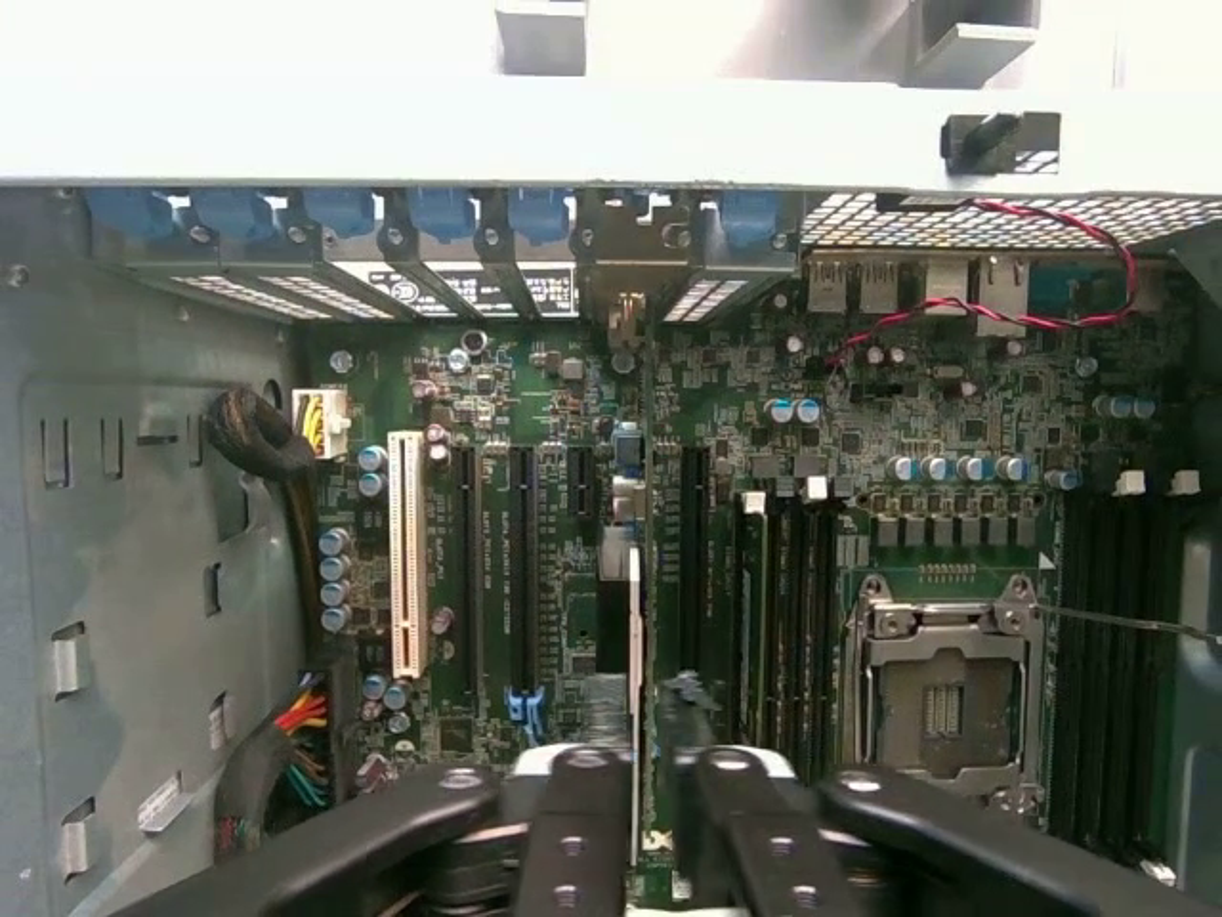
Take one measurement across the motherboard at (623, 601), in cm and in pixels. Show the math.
Physical span ~ 27.4 cm
Edge pixels: (325, 630), (1064, 560)
Apparent span = sqrt((1064 - 325)**2 + (630 - 560)**2) = 742 px
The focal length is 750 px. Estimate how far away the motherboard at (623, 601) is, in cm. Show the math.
Depth = focal length * physical span / apparent span = 750 * 27.4 / 742 = 27.7 cm
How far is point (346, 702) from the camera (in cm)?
26.2
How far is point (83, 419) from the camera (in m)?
0.158
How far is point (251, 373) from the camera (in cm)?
23.5
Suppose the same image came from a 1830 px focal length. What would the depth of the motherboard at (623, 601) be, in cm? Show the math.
Depth = focal length * physical span / apparent span = 1830 * 27.4 / 742 = 67.6 cm
